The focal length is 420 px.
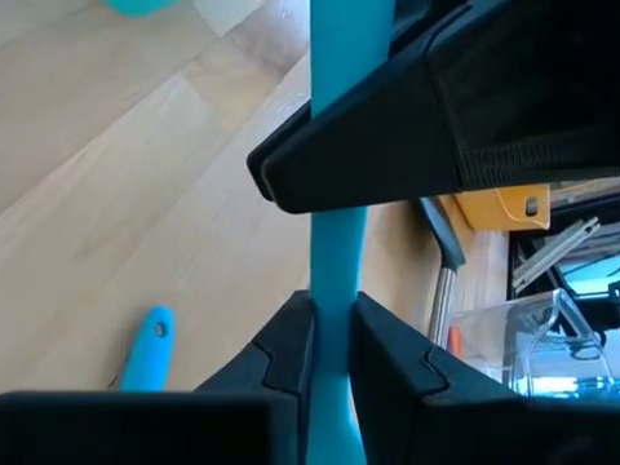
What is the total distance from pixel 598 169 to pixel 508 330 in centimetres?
30.1

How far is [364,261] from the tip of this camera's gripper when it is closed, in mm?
226

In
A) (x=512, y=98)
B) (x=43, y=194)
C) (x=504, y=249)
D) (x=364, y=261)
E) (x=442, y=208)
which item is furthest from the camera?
(x=504, y=249)

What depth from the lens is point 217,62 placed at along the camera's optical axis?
25.7cm

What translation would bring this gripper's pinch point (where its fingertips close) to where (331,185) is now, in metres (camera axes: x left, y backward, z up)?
(0.000, 0.026, 0.030)

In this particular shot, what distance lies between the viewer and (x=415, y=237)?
0.410 metres

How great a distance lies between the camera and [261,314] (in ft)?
0.776

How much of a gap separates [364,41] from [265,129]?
204mm

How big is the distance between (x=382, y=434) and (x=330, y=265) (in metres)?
0.037

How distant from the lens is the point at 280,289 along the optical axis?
0.253 m

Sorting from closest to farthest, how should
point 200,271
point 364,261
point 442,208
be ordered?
point 200,271, point 364,261, point 442,208

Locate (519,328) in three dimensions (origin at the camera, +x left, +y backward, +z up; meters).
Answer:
(-0.166, -0.337, -0.076)

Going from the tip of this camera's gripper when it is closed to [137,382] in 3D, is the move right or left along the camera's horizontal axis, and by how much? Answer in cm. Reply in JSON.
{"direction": "left", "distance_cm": 7.5}

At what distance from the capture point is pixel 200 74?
244 mm

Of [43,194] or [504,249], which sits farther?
[504,249]

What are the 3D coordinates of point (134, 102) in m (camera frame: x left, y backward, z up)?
(0.088, -0.204, 0.065)

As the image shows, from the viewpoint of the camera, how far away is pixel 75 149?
0.577ft

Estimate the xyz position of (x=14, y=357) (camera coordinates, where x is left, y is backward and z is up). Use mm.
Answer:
(105, -141, -44)

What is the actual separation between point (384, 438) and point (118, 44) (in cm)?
21.6

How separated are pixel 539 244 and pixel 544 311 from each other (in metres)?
0.370

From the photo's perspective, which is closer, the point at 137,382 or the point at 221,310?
the point at 137,382

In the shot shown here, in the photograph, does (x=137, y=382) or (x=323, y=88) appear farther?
(x=137, y=382)

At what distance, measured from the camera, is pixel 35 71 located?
17.0 centimetres

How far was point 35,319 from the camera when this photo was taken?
14.9 centimetres

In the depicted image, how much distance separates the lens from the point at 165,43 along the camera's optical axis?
0.229 meters

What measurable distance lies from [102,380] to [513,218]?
1.508 ft

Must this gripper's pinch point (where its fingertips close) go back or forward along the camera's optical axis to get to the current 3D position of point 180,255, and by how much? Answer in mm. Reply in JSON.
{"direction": "forward", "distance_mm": 95}
